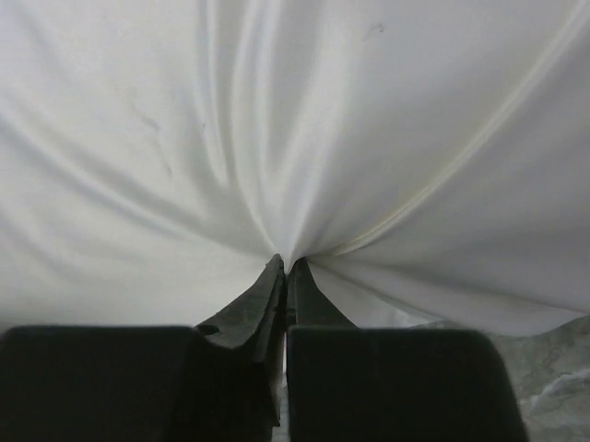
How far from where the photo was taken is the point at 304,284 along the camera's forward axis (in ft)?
0.36

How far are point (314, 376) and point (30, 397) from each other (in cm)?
2.4

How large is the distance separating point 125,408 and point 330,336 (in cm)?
1.8

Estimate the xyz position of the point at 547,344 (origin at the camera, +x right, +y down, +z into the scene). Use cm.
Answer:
(16.5, 8.5, 24.1)

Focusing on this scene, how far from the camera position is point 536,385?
0.797 ft

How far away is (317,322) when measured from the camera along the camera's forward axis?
8.0 centimetres

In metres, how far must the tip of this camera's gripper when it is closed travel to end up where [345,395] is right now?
0.12

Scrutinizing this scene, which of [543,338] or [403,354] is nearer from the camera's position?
[403,354]

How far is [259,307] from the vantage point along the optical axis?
0.297 ft

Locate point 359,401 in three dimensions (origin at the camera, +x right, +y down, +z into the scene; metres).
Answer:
(0.005, 0.015, 0.030)

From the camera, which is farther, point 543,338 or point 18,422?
point 543,338

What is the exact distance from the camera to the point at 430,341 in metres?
0.03

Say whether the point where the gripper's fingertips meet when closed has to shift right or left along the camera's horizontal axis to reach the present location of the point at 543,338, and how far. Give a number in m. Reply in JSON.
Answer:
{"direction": "right", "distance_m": 0.168}

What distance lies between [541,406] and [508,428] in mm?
280

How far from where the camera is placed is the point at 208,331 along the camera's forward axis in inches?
2.94

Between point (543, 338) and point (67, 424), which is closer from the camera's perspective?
point (67, 424)

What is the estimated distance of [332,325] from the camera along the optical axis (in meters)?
0.08

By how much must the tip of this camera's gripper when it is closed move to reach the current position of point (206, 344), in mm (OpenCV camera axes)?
(-5, -5, -110)

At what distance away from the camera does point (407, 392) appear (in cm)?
3.0

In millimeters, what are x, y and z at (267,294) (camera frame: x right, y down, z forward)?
(-10, 21, 100)

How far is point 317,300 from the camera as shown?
96mm
